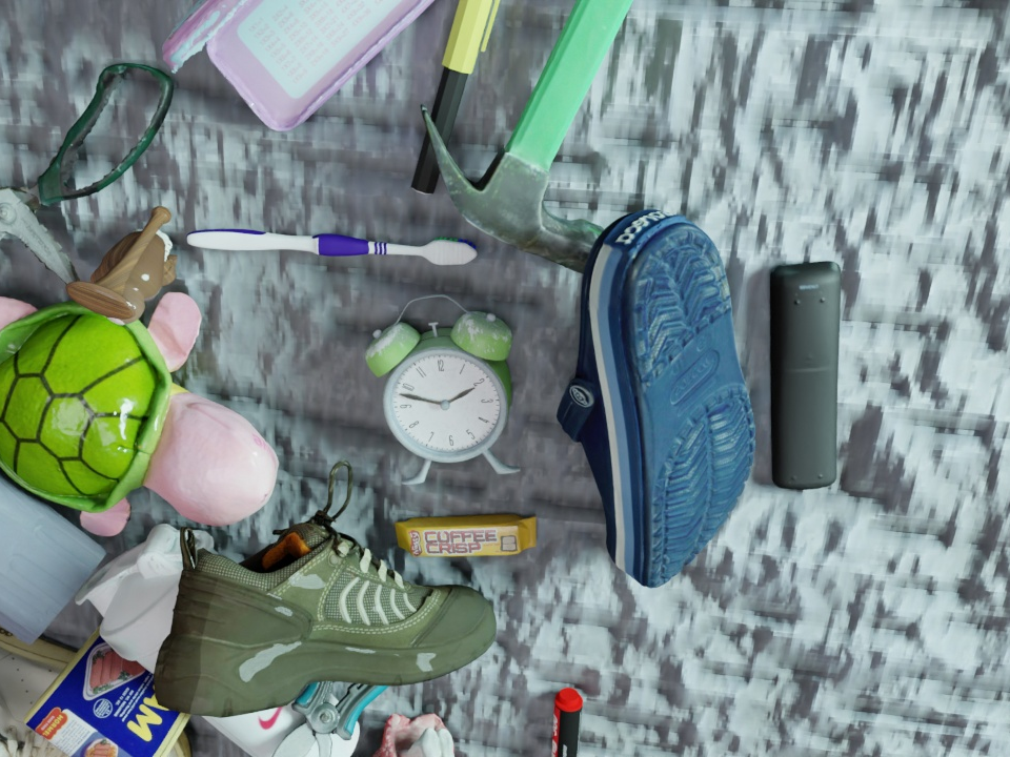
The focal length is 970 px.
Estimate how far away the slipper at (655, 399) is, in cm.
58.3
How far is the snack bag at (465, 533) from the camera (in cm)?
67.4
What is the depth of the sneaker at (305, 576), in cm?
63.2
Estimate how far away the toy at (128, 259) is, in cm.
59.1
